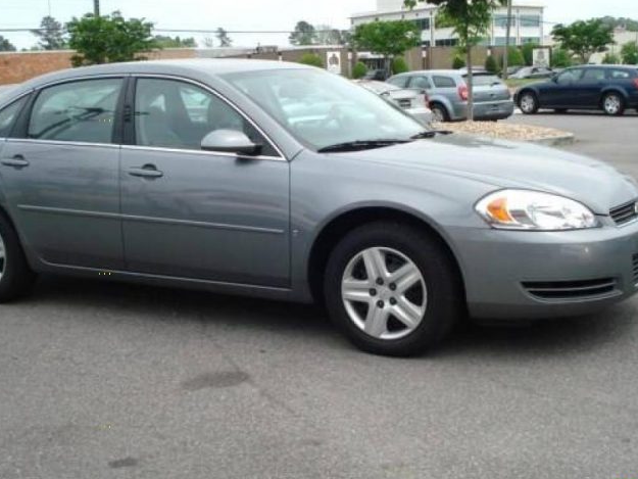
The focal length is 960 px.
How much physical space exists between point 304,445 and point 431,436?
1.73 ft

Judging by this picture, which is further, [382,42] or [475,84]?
[382,42]

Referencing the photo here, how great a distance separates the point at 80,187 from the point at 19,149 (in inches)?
24.7

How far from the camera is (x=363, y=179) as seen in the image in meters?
5.09

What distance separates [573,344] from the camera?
5151 mm

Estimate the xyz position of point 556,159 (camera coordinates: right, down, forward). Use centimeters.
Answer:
(135, -45, 548)

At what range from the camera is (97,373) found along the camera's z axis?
500cm

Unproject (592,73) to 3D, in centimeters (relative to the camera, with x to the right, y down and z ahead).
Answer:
(774, -471, 2733)

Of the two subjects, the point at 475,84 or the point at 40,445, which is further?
the point at 475,84

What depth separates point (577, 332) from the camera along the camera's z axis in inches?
210

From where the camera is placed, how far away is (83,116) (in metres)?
6.12

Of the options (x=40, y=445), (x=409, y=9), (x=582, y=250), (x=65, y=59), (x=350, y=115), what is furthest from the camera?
(x=65, y=59)

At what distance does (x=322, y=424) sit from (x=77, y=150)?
272 cm

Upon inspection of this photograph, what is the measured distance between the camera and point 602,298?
16.1ft

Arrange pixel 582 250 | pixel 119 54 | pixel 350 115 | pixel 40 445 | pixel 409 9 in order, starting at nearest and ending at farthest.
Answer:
pixel 40 445 → pixel 582 250 → pixel 350 115 → pixel 409 9 → pixel 119 54

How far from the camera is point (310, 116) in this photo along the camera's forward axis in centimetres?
570

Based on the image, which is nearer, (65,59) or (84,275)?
(84,275)

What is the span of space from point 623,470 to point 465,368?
131 cm

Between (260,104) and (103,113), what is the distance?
43.6 inches

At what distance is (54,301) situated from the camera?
21.6ft

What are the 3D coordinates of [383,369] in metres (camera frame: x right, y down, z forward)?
(0.33, 0.66, 4.91)

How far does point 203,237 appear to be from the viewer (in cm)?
551

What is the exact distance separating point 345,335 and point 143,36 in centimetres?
2622
